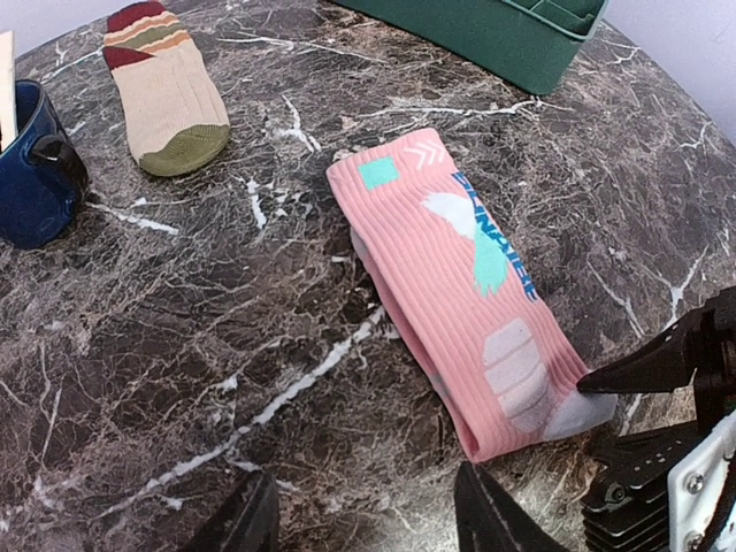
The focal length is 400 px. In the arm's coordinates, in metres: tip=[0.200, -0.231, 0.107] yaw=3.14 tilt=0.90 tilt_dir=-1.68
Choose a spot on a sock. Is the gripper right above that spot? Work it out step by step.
Sock: at (177, 125)
Where the gripper would land: (338, 474)
Offset right in the picture: about -0.124 m
Offset up in the picture: about 0.226 m
Picture right, in the arm's axes = (cos(yaw), sin(yaw)) = (cos(3.14), sin(3.14)) = (-1.000, 0.002)
Picture up, in the arm's axes = (-sin(yaw), cos(yaw)) = (-0.002, -1.000)
Move = offset right * picture right + offset up * picture up = -0.124 * (-1.000, 0.002) + 0.226 * (-0.002, -1.000) = (0.124, -0.226) m
Target = tip + move = (0.200, -0.231) + (0.124, -0.226) = (0.324, -0.457) m
Distance to move = sqrt(0.124^2 + (-0.226)^2) = 0.258 m
Lined up (within 0.02 m)? 0.258 >= 0.02, so no
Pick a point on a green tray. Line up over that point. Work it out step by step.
Green tray: at (524, 40)
Where the gripper would land: (338, 474)
Offset right in the picture: about 0.155 m
Offset up in the picture: about 0.320 m
Picture right, in the arm's axes = (cos(yaw), sin(yaw)) = (cos(3.14), sin(3.14)) = (-1.000, 0.002)
Picture up, in the arm's axes = (-sin(yaw), cos(yaw)) = (-0.002, -1.000)
Move = offset right * picture right + offset up * picture up = 0.155 * (-1.000, 0.002) + 0.320 * (-0.002, -1.000) = (-0.156, -0.320) m
Target = tip + move = (0.200, -0.231) + (-0.156, -0.320) = (0.044, -0.551) m
Distance to move = sqrt((-0.156)^2 + (-0.320)^2) = 0.356 m
Lined up before the move (within 0.02 m)? 0.356 >= 0.02, so no
